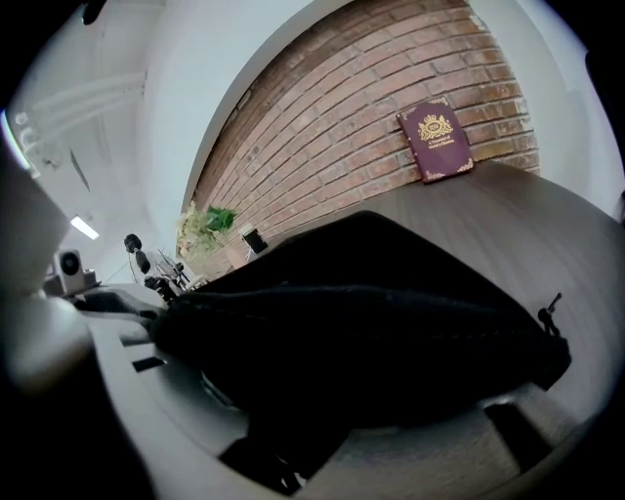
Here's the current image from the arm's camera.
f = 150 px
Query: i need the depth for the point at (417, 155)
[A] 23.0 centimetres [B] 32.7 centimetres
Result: B
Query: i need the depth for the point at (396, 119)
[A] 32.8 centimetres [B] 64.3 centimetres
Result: A
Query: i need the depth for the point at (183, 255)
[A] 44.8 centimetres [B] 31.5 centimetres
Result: A
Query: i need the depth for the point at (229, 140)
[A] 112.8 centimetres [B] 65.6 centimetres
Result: B
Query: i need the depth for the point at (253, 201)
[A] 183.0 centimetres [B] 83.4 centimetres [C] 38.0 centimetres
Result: B
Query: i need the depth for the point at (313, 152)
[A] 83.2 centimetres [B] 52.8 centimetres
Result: B
